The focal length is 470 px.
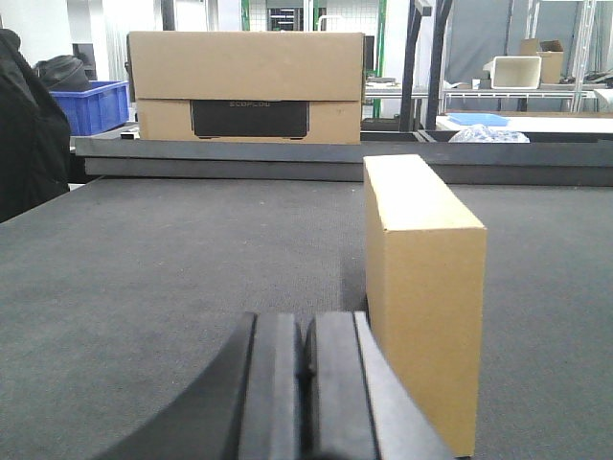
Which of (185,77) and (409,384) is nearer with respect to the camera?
(409,384)

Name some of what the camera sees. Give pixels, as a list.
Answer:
- blue bin (94,104)

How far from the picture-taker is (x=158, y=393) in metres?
0.354

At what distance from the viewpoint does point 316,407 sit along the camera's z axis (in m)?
0.077

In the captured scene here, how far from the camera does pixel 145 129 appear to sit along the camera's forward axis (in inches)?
39.33

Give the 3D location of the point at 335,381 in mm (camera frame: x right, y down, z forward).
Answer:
(7, 30, 83)

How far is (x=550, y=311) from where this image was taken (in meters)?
0.467

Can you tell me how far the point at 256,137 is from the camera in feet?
3.247

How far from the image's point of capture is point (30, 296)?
19.73 inches

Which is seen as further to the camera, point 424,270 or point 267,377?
point 424,270

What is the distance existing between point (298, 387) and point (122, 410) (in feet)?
0.996

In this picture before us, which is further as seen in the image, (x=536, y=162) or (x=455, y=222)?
(x=536, y=162)

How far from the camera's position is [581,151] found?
911 mm

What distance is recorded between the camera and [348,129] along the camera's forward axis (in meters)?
0.986

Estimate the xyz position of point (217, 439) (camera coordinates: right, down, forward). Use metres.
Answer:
(-0.011, 0.033, 0.068)

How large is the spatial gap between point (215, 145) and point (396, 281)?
74.7 cm

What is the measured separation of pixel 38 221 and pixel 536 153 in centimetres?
88.5

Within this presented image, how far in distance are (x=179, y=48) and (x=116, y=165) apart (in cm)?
26.8
